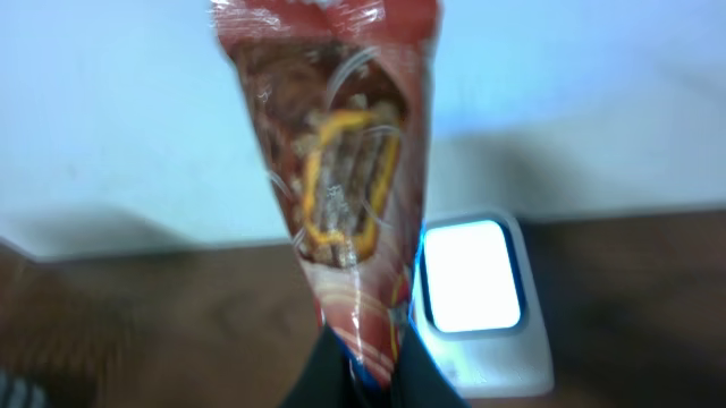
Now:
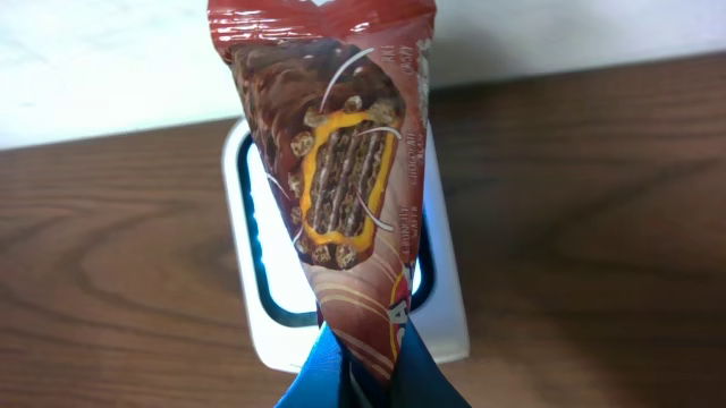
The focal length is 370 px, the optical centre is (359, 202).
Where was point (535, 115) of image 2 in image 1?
[595, 236]
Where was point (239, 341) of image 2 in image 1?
hidden
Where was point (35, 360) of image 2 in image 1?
[248, 375]
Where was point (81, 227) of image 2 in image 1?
[283, 292]
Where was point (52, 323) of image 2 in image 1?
[261, 352]
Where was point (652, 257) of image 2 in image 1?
[692, 332]
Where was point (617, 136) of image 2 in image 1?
[656, 251]
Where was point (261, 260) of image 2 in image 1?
[428, 296]
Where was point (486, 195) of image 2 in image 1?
[563, 285]
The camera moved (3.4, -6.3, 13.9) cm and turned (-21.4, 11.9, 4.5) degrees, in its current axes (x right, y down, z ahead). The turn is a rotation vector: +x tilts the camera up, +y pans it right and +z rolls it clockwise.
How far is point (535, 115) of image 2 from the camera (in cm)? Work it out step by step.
Same point in image 1: (595, 236)
Lens distortion: small
Corrected for the turn = (595, 236) rotated by (21.4, -11.9, -4.5) degrees = (502, 83)
Disparity in x = 502 − 535 = -33 px
Pixels from centre = 502 − 359 = 143 px
Depth = (focal length × move right − pixels from centre × move ahead) ÷ disparity = (370 × 3.4 − 143 × 13.9) ÷ (-33) = (1258 − 1987.7) ÷ (-33) = -729.7 ÷ (-33) = 22.1 cm
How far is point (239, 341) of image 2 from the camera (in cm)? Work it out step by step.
Same point in image 1: hidden, so can't triangulate
Estimated depth ≈ 22.1 cm
